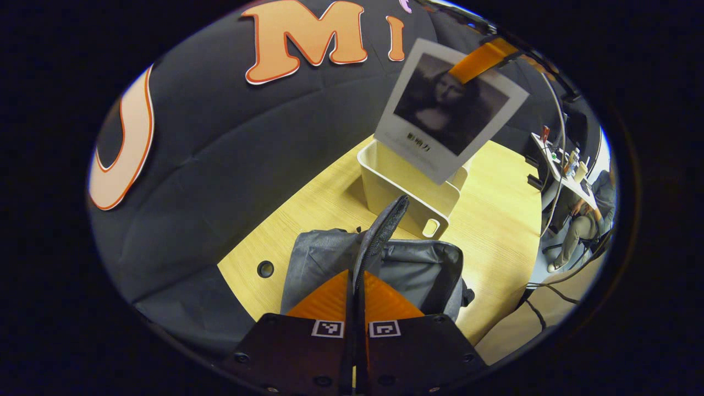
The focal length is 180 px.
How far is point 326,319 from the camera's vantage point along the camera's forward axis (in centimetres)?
7.2

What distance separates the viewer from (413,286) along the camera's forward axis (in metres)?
0.324

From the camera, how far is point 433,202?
0.420 metres

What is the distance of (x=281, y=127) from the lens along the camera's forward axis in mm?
349

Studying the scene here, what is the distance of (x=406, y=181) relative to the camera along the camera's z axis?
1.409 ft

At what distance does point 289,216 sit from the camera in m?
0.506

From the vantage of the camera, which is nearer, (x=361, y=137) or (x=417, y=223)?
(x=417, y=223)

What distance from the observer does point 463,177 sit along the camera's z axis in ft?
1.275

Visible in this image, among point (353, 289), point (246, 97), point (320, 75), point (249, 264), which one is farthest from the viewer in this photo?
point (249, 264)

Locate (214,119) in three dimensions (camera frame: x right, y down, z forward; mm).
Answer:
(-240, -163, 203)

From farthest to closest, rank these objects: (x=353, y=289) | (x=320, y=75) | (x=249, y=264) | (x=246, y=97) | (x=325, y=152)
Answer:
(x=325, y=152) → (x=249, y=264) → (x=320, y=75) → (x=246, y=97) → (x=353, y=289)

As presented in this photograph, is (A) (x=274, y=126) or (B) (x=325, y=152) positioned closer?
(A) (x=274, y=126)

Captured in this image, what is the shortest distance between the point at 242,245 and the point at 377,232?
488 millimetres

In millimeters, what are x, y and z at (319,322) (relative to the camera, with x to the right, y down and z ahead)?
(-15, 66, 65)

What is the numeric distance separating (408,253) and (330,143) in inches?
17.03

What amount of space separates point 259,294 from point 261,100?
1.704ft

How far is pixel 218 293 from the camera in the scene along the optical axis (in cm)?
39.5

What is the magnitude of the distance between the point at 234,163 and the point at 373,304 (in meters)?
0.374

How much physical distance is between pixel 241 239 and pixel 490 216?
30.68 inches

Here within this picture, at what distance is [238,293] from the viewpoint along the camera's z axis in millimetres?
358

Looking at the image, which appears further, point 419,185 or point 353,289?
point 419,185

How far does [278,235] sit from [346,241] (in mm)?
207

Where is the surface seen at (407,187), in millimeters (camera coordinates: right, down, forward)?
(147, -42, 443)
